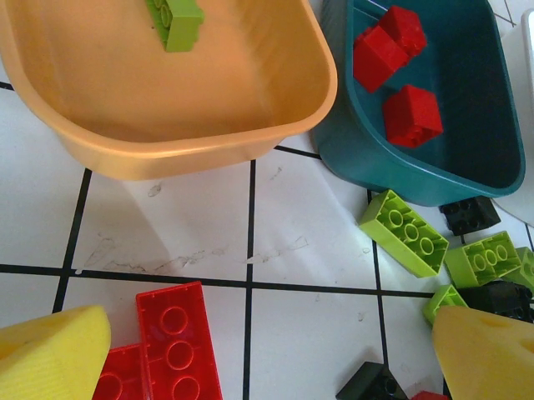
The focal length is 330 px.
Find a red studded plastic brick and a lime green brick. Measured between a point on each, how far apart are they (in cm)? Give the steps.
Red studded plastic brick: pixel (178, 356), depth ≈ 15.5 cm
Lime green brick: pixel (392, 224), depth ≈ 23.4 cm
Offset in the image plane ≈ 14.3 cm
Depth offset = 23.4 - 15.5 = 7.9 cm
Total distance = √(offset in the image plane² + depth offset²) = √(14.3² + 7.9²) = 16.3 cm
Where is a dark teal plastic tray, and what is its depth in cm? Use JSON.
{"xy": [476, 158], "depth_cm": 27.8}
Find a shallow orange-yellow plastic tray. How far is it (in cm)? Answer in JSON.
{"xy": [139, 112], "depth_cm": 20.7}
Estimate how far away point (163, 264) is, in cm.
18.6
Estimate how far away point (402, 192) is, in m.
0.244
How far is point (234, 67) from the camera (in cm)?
24.6
